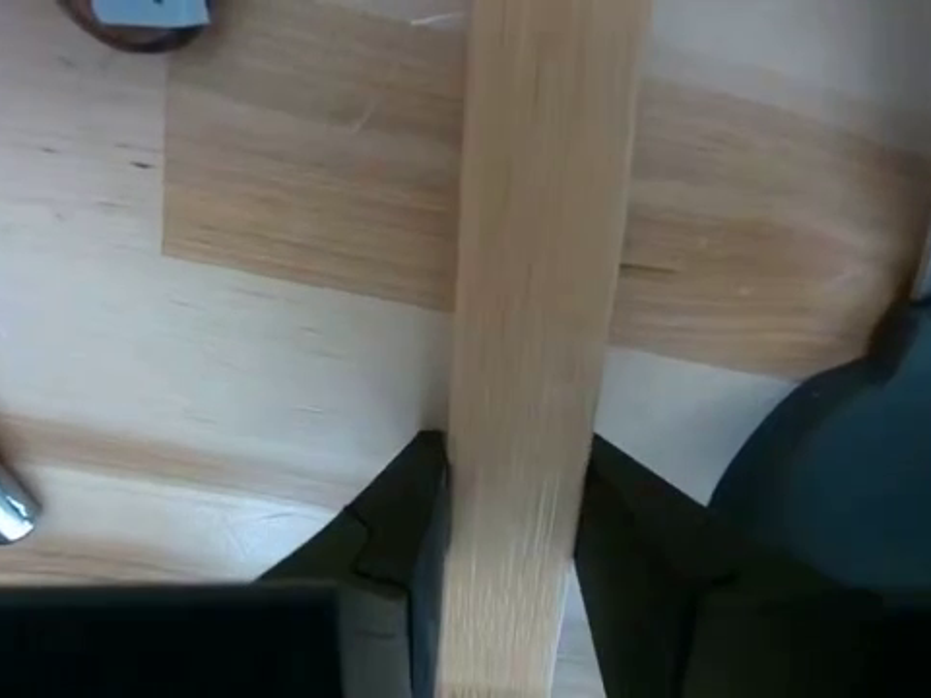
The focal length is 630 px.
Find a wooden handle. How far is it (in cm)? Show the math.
Position in the image: (536, 291)
Endpoints: (454, 340), (603, 354)
Size in the image = sqrt((603 - 454)^2 + (354 - 340)^2) = 150 px
True size ≈ 2.1 cm
Depth = focal length * true size / size in the image = 630 * 2.1 / 150 = 8.8 cm
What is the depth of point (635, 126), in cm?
8.4
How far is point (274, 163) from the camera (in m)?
0.09
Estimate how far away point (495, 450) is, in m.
0.09
